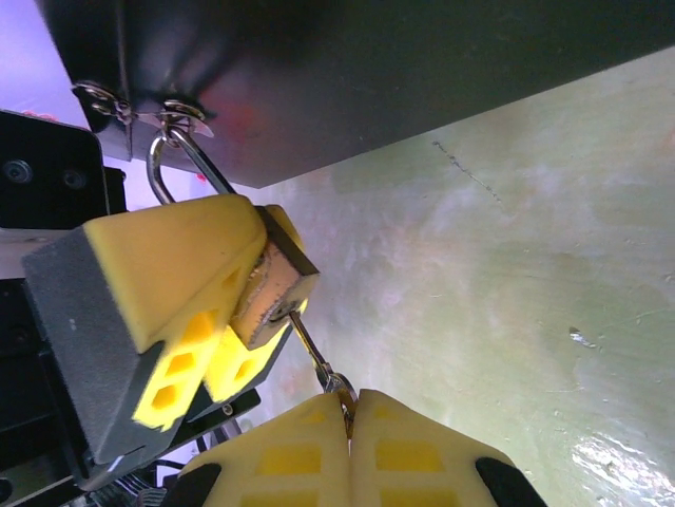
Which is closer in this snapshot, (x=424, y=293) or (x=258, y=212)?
(x=258, y=212)

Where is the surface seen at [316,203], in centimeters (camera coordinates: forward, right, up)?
(24.0, -1.4, 3.0)

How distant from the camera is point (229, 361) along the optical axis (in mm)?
119

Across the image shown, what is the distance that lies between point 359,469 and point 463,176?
0.322 ft

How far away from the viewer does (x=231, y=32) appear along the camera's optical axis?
87mm

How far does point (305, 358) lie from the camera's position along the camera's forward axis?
0.25 m

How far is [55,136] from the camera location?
15.0 centimetres

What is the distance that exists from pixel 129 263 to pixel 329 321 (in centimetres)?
14.0

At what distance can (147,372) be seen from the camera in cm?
9.2

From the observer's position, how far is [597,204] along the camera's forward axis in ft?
0.30

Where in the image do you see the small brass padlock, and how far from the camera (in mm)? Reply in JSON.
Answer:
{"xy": [276, 286], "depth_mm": 100}

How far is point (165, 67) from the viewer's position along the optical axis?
10.5 centimetres

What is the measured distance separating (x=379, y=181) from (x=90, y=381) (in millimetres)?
128

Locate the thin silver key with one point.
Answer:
[314,352]

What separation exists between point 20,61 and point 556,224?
0.75m

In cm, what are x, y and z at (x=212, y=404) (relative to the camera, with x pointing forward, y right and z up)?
(12.9, -4.0, -4.7)

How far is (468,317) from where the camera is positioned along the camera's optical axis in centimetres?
12.9

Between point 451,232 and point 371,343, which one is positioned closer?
point 451,232

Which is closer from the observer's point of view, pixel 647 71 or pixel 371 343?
pixel 647 71
